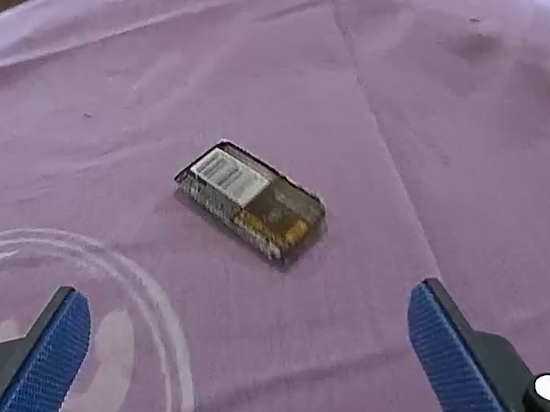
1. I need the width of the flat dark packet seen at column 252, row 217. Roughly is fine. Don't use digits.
twenty-nine millimetres
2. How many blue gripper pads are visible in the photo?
Two blue pads
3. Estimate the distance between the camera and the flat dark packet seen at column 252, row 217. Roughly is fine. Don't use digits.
one hundred seventy-four millimetres
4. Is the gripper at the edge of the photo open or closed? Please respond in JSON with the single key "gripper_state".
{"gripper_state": "open"}
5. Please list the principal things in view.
Dark packet, purple-pink cloth, gripper fingers
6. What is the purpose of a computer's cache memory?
Cache memory stores frequently used data so that the processor can access it more quickly.
